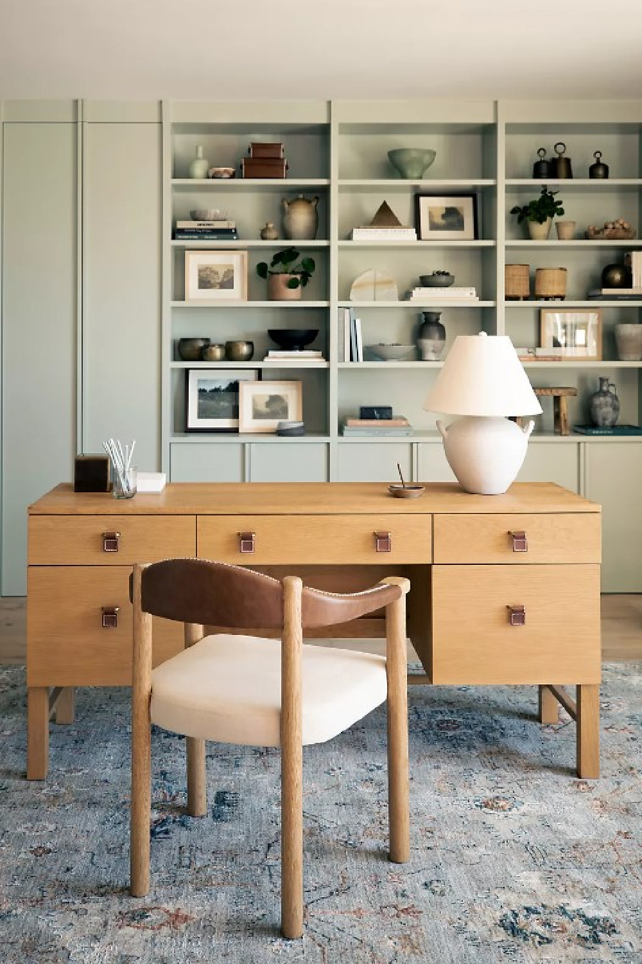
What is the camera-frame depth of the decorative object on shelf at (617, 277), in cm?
561.7
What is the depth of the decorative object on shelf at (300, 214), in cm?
558.6
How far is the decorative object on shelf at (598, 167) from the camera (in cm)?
557.0
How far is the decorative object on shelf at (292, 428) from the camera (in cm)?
553.9
